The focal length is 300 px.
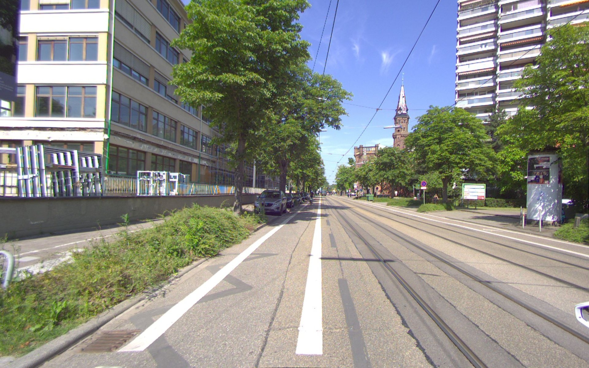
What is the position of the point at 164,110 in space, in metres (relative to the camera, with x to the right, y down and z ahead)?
(-13.98, -7.71, 31.88)

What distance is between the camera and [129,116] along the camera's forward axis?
32.2 meters

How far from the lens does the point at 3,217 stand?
723cm

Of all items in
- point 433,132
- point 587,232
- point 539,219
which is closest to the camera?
point 587,232

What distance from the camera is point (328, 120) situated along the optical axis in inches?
965

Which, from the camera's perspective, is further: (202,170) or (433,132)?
(202,170)

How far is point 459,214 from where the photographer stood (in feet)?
70.2

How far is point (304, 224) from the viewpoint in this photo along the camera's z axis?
1295 cm

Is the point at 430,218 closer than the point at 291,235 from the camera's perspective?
No

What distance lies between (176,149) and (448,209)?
29292 mm

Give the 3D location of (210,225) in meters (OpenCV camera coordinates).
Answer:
(-2.34, 1.02, 8.22)

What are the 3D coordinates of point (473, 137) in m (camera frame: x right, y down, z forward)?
(17.02, -4.56, 29.16)

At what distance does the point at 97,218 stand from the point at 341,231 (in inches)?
330

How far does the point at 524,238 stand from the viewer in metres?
10.5

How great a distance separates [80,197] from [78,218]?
65 cm

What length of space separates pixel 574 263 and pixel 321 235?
6050 mm

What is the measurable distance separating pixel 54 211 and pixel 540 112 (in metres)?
22.0

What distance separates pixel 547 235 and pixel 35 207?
17.4 metres

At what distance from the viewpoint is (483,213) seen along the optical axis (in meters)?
22.8

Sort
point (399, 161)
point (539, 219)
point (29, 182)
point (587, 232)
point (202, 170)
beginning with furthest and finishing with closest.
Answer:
point (399, 161), point (202, 170), point (539, 219), point (587, 232), point (29, 182)

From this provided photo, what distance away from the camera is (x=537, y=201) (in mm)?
16897

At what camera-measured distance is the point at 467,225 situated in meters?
14.2
